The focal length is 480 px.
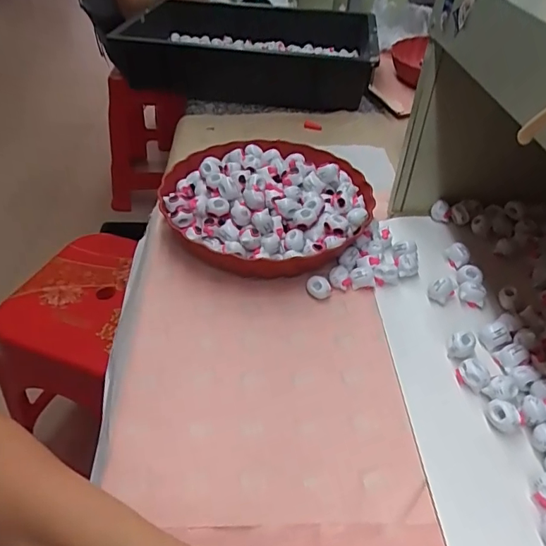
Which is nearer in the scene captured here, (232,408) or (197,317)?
(232,408)

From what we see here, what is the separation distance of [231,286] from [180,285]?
5.7 centimetres

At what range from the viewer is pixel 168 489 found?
1.147ft

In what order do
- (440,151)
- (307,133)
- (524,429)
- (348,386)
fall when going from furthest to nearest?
(307,133)
(440,151)
(348,386)
(524,429)

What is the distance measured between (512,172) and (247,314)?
14.59 inches

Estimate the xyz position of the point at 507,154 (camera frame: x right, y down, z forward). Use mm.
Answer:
(280, -142, 567)

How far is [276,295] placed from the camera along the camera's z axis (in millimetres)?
506

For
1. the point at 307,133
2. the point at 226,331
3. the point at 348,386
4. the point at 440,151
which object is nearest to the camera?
the point at 348,386

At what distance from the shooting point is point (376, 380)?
0.43 metres

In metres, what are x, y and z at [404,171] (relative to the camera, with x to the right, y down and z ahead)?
(0.156, -0.120, 0.563)

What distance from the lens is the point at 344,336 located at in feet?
1.55

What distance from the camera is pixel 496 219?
0.57 metres

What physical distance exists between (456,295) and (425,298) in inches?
1.22

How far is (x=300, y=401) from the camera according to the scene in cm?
40.6

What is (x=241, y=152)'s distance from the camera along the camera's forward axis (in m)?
0.64

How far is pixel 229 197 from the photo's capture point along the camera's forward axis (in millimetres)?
535

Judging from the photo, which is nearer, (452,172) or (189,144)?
(452,172)

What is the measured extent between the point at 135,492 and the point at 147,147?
217.7 centimetres

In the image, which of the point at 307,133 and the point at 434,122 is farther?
the point at 307,133

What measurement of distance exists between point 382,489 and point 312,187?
1.139 feet

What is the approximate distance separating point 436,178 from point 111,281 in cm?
61.5

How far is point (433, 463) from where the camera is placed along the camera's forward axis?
1.254 feet

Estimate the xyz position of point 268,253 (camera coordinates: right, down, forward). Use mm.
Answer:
(-5, -20, 498)
